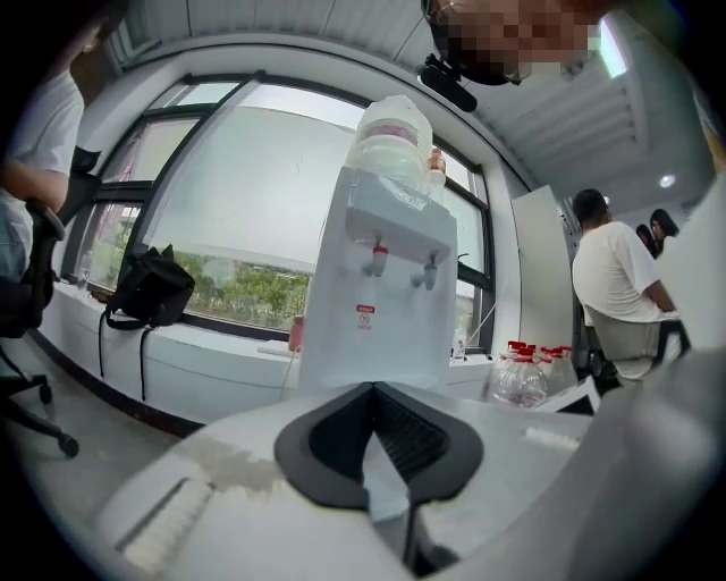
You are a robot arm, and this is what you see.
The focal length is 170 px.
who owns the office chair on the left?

can't tell who owns it just from the photo.

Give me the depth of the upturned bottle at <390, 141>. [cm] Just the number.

38

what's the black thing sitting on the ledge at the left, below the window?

a black backpack

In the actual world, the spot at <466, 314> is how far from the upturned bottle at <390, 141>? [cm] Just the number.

143

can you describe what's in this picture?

a fisheye view of an office-like room with a white water dispenser in front of big windows, a black gripper at the bottom, and a few people around the sides.

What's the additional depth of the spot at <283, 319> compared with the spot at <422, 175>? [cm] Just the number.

43

